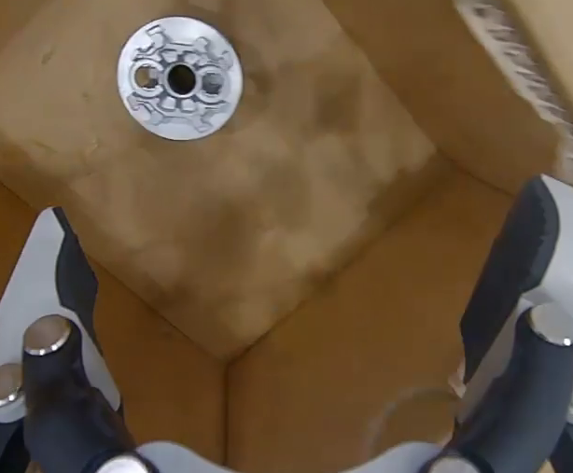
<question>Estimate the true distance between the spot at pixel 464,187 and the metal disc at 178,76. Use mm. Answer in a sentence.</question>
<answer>As the crow flies, the spot at pixel 464,187 to the metal disc at 178,76 is 181 mm.</answer>
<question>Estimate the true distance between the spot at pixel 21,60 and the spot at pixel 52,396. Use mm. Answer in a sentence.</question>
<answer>As the crow flies, the spot at pixel 21,60 to the spot at pixel 52,396 is 242 mm.</answer>
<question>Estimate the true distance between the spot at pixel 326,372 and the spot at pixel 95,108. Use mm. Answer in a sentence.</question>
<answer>As the crow flies, the spot at pixel 326,372 to the spot at pixel 95,108 is 199 mm.</answer>
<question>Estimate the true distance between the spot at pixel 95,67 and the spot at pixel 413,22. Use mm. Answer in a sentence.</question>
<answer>As the crow flies, the spot at pixel 95,67 to the spot at pixel 413,22 is 183 mm.</answer>
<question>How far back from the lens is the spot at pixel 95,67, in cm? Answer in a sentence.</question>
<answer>The spot at pixel 95,67 sits 25.6 cm from the camera.</answer>
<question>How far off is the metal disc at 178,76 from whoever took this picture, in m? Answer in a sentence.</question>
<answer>Relative to the camera, the metal disc at 178,76 sits at a depth of 0.223 m.</answer>
